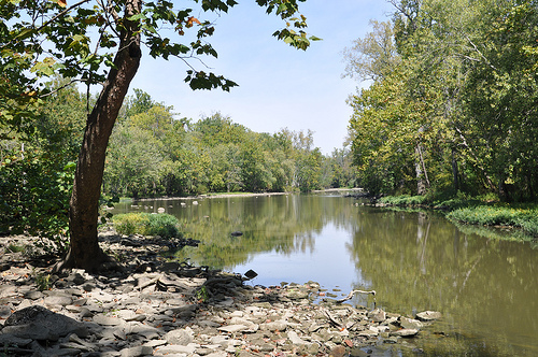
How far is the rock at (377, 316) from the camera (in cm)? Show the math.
Opposite edges: (367, 315), (386, 315)
Physical size ≈ 33.0 cm
Size in pixels = 386 − 367 = 19 px
Focal length ≈ 350 px
Distance = focal length × physical size / size in pixels = 350 × 33.0 / 19 = 607.9 cm
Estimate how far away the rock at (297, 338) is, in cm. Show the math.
Opposite edges: (288, 331), (302, 344)
Physical size ≈ 27.4 cm
Size in pixels = √((302 − 288)² + (344 − 331)²) = 19 px
Distance = focal length × physical size / size in pixels = 350 × 27.4 / 19 = 504.7 cm
